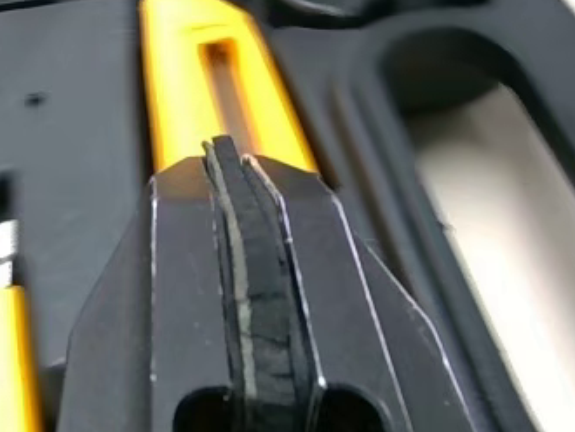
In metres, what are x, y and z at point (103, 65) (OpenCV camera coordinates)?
(-0.035, -0.029, 0.128)

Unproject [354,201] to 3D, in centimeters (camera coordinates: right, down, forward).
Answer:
(1.0, -0.2, 11.3)

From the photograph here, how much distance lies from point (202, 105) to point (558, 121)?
0.192 feet

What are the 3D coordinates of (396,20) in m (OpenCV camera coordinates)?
(0.020, -0.037, 0.134)

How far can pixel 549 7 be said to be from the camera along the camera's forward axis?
0.433 feet

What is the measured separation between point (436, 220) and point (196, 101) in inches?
1.75

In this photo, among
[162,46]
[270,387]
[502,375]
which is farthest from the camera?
[162,46]

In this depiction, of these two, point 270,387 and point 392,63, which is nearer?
point 270,387

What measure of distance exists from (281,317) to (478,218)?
92 mm

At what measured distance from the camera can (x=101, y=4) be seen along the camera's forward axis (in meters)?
0.141

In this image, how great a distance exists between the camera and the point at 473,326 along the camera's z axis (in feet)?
0.311

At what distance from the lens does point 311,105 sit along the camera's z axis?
0.126 meters

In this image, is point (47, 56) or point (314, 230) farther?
point (47, 56)

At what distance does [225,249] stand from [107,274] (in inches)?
0.48

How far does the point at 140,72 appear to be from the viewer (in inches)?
5.19

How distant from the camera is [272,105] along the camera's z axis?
12.1 centimetres

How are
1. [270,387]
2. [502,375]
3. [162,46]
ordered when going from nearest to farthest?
[270,387] < [502,375] < [162,46]

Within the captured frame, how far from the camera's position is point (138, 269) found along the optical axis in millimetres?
66

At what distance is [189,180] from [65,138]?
41 mm

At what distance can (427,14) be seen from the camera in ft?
0.436

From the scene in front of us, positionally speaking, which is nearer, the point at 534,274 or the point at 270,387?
the point at 270,387

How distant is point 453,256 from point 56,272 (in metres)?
0.058

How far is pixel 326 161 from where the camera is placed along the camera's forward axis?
11.9cm
